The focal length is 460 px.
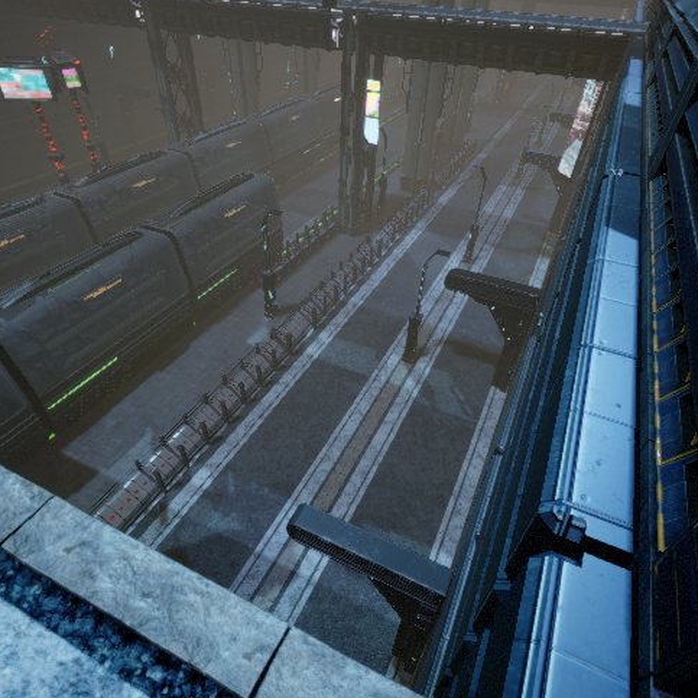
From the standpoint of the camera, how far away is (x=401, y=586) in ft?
30.2

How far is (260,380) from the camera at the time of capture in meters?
19.7

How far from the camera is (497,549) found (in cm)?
353

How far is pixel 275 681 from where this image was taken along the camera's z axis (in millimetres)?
1529

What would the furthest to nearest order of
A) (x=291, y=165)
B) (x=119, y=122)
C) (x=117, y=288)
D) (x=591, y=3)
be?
(x=591, y=3) → (x=119, y=122) → (x=291, y=165) → (x=117, y=288)

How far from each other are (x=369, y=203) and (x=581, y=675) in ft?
108

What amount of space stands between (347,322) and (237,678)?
22.6 metres

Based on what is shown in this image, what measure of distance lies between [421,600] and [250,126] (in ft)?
115

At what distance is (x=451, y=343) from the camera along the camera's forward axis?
906 inches

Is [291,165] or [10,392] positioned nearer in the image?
[10,392]

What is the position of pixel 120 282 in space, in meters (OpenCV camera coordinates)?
(-8.93, -2.55, 18.23)

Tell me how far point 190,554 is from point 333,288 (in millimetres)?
15619

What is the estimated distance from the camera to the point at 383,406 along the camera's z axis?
19.4 metres

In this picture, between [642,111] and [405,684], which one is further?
[405,684]

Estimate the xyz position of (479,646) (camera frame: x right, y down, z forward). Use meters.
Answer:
(0.81, 1.85, 2.75)

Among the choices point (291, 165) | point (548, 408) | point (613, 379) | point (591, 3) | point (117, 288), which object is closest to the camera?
point (613, 379)

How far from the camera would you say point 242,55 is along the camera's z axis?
38424 millimetres

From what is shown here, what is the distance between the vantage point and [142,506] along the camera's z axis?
49.5 feet

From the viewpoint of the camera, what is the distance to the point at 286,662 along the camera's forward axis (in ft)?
5.17

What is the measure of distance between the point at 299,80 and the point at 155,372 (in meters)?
39.5

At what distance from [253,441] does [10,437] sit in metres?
8.15

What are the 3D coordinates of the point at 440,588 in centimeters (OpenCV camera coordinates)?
(178, 469, 872)

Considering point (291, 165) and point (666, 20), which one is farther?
point (291, 165)
